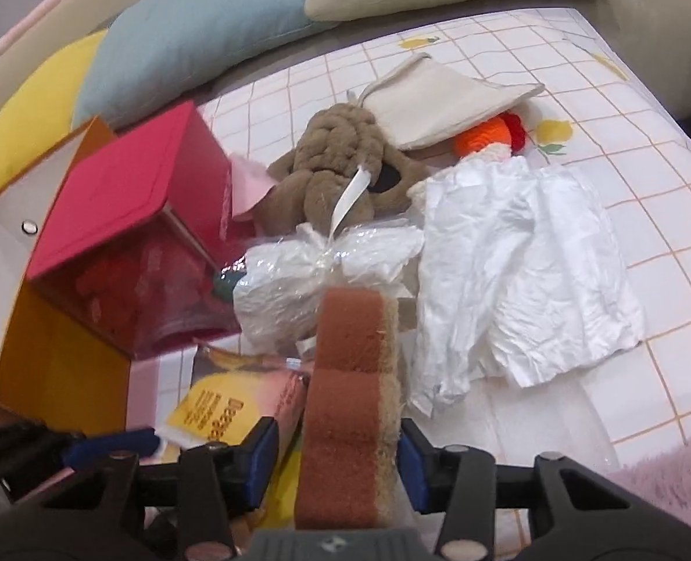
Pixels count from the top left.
Along the viewing direction, how far away is pixel [616, 316]?
201 mm.

is pixel [406, 31] nearer to camera compared to pixel [462, 144]
Answer yes or no.
No.

is pixel [200, 69] behind pixel [434, 86] depth-wise
Answer yes or no.
Yes.

How far from the camera would you say pixel [188, 306] is?
270 mm.

How far off is pixel [570, 55] from whoever took this picture?
367 mm.

Not the pixel distance, the real one: how far is pixel [616, 316] from pixel [434, 86]?
251 mm.

